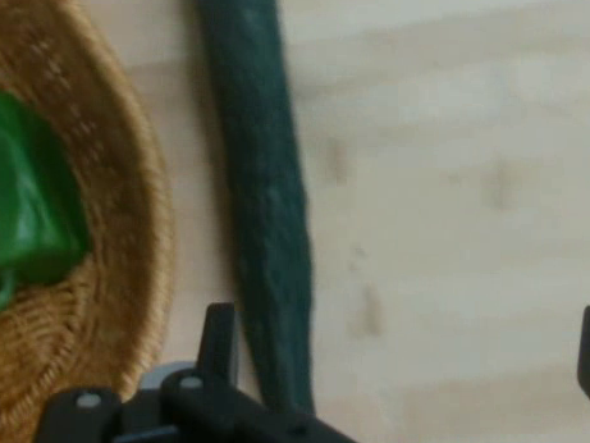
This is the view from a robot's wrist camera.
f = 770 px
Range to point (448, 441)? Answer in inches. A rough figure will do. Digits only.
13
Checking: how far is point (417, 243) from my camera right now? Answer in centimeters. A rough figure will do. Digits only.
34
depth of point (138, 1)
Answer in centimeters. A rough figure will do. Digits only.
39
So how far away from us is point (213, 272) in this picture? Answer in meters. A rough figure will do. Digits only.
0.36
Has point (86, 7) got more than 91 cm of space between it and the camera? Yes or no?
no
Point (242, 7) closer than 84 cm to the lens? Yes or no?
yes
